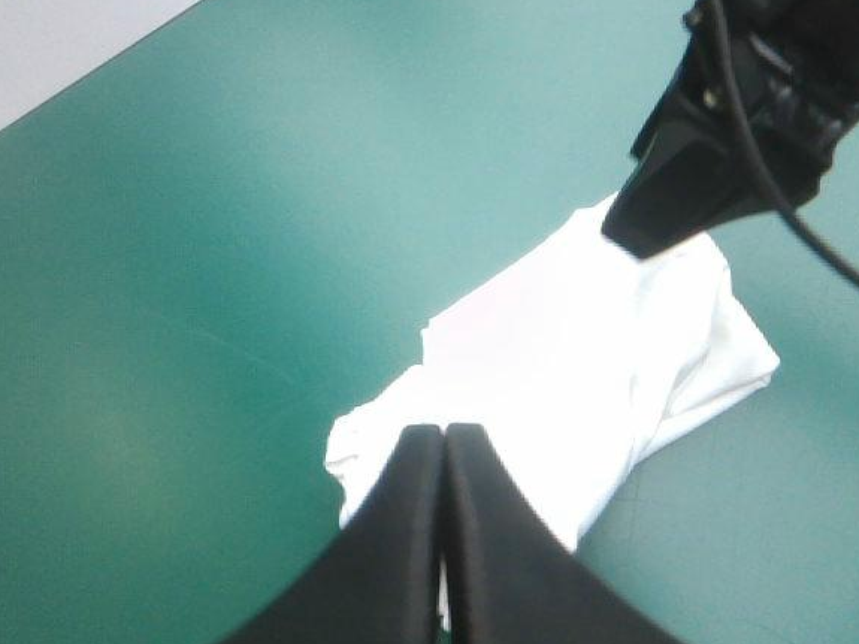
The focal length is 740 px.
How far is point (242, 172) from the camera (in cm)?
51.0
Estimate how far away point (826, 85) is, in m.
0.23
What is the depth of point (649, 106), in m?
0.46
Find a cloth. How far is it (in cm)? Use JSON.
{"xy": [592, 354], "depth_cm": 39.1}
